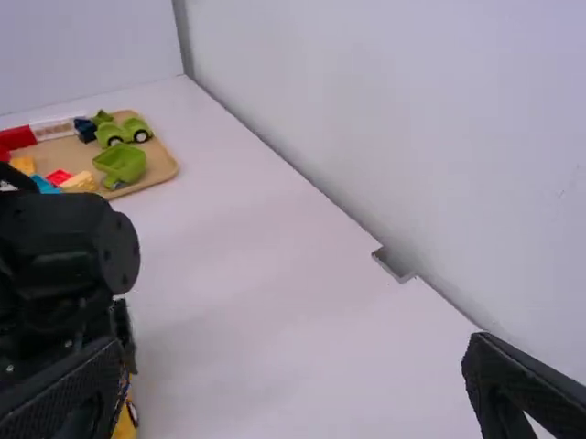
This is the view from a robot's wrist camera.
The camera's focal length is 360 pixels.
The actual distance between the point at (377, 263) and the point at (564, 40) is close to 0.328 m.
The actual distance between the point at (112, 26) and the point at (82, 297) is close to 0.767 m.
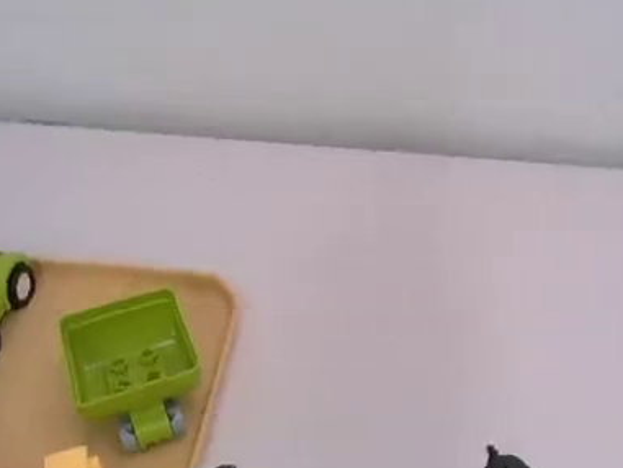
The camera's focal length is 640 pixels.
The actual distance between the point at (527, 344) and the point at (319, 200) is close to 0.197 m.
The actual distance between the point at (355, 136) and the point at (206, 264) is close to 0.202 m.
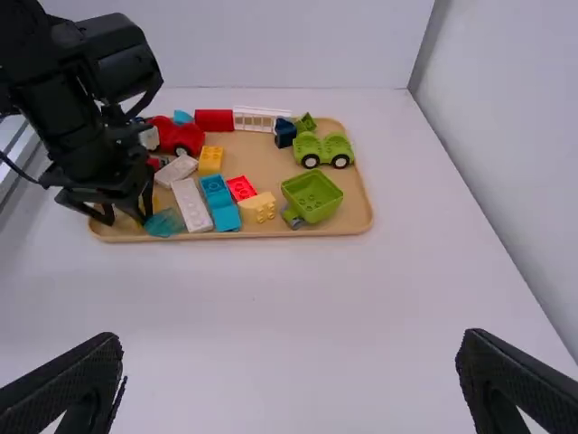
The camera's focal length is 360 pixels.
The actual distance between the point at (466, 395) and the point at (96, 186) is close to 0.380 m.
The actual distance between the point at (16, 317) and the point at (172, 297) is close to 0.162 m.
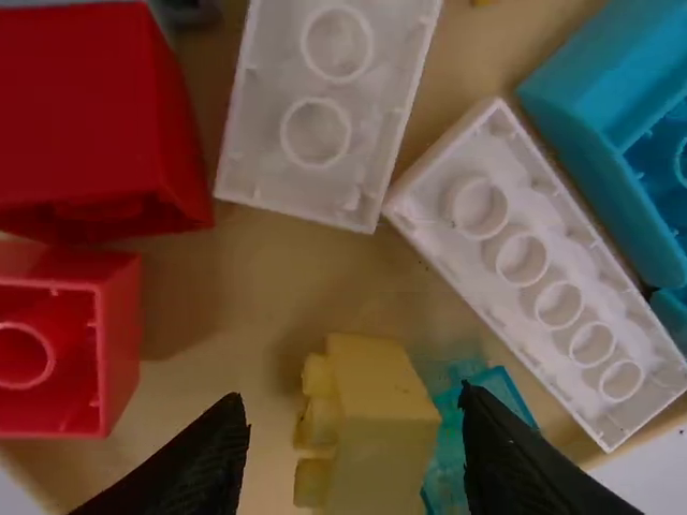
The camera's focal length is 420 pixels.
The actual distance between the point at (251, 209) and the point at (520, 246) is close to 0.059 m.
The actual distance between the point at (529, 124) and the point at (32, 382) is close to 0.114 m.
